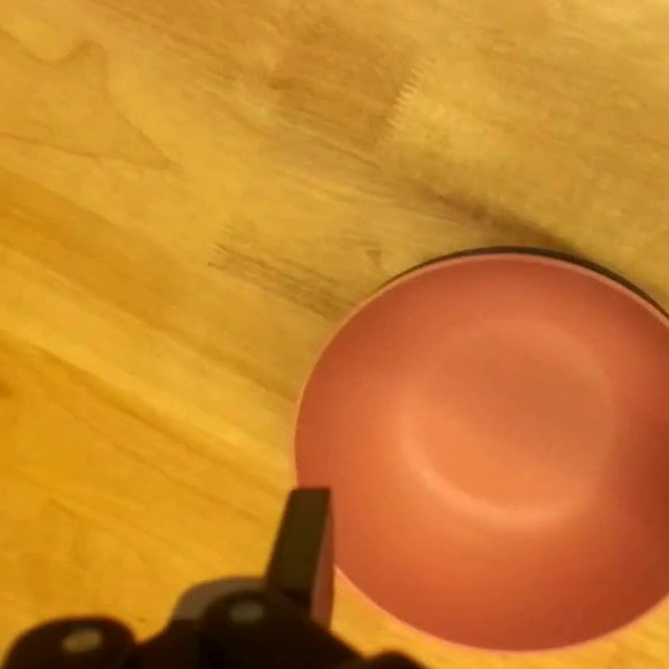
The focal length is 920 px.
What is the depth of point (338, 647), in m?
0.107
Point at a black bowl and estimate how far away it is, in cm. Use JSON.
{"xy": [578, 260], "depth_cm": 41.4}
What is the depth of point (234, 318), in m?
0.449
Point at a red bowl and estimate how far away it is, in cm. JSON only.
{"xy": [509, 434], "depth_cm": 42.8}
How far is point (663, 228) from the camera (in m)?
0.404
